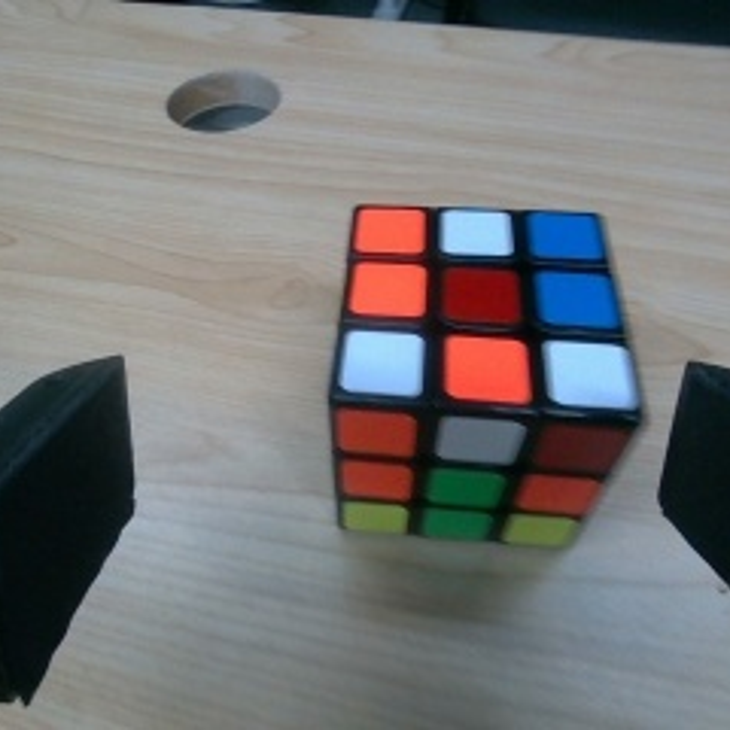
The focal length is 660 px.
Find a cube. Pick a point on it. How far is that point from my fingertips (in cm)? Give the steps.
Where the fingertips would meet: at (383, 403), depth ≈ 11.2 cm
Cube: at (485, 390), depth ≈ 12.1 cm
Ahead = object depth - fingertip depth = 12.1 - 11.2 = 0.9 cm
Right of the fingertips ≈ 1.9 cm
Down from the fingertips ≈ -0.2 cm
Distance = √(ahead² + right² + down²) = √(0.9² + 1.9² + (-0.2)²) = 2.1 cm
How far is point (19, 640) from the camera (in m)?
0.066
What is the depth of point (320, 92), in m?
0.287
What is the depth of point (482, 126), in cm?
26.6
